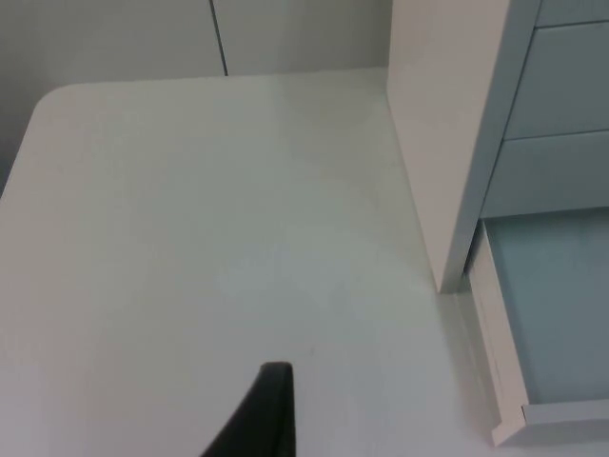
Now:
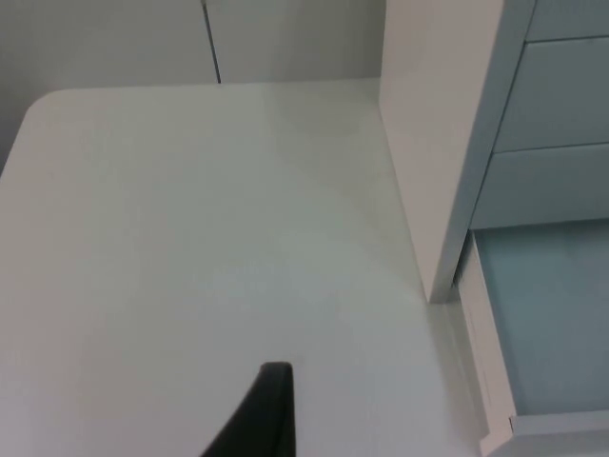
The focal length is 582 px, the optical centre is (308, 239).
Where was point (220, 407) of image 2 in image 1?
[232, 399]
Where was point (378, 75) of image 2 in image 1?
[385, 66]
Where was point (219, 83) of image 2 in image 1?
[225, 75]
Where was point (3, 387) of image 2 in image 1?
[16, 381]
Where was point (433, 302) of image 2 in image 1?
[443, 292]
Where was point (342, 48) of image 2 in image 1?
[348, 38]
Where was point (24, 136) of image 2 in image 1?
[32, 132]
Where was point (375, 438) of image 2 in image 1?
[387, 428]
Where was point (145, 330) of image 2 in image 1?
[156, 324]
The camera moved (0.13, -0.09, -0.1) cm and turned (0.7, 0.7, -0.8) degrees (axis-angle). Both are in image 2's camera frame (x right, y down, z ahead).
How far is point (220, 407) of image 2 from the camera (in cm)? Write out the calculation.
Match in image 1: (232, 399)
Lens distortion: small
Corrected for the turn = (232, 399) rotated by (-0.7, -0.7, 0.8) degrees = (222, 406)
Parallax in x = 222 - 220 = 2 px, too small to triangulate
Estimated depth ~ 44.0 cm
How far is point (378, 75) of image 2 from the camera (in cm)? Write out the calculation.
Match in image 1: (385, 66)
Lens distortion: small
Corrected for the turn = (385, 66) rotated by (-0.7, -0.7, 0.8) degrees = (380, 75)
Parallax in x = 380 - 378 = 2 px, too small to triangulate
Estimated depth ~ 67.8 cm
